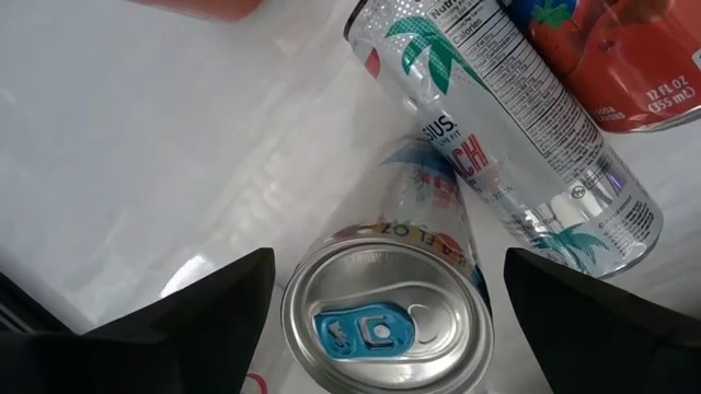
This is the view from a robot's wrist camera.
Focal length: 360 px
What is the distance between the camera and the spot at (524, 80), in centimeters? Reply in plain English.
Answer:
Along the camera's viewing axis, the spot at (524, 80) is 13.2 centimeters out.
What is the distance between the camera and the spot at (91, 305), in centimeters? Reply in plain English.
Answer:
Along the camera's viewing axis, the spot at (91, 305) is 31.0 centimeters out.
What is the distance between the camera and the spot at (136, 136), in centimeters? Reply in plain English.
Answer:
Along the camera's viewing axis, the spot at (136, 136) is 24.2 centimeters out.
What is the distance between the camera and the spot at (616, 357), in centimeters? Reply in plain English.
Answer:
Along the camera's viewing axis, the spot at (616, 357) is 6.6 centimeters out.
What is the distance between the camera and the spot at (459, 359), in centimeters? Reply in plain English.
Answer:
Along the camera's viewing axis, the spot at (459, 359) is 9.0 centimeters out.
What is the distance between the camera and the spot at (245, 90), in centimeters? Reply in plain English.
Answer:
Along the camera's viewing axis, the spot at (245, 90) is 21.6 centimeters out.
